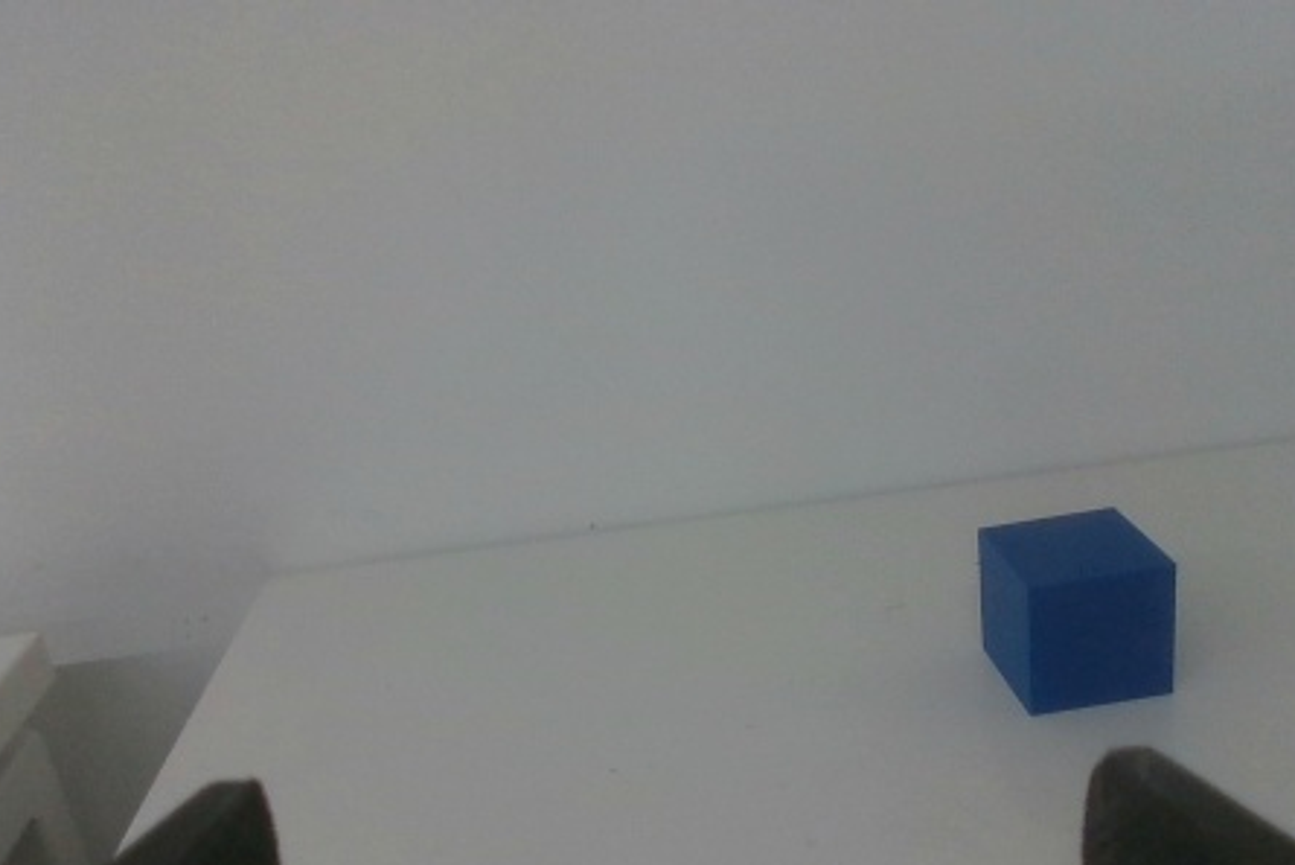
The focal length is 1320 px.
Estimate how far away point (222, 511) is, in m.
0.62
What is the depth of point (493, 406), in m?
0.60
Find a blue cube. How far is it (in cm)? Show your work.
Position in the image: (1081, 610)
Endpoints: (1065, 517), (1095, 707)
Apparent size = sqrt((1095 - 1065)^2 + (707 - 517)^2) = 192 px
Actual size: about 6.6 cm
Depth = focal length * actual size / apparent size = 1320 * 6.6 / 192 = 45.4 cm
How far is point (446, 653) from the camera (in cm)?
53.8
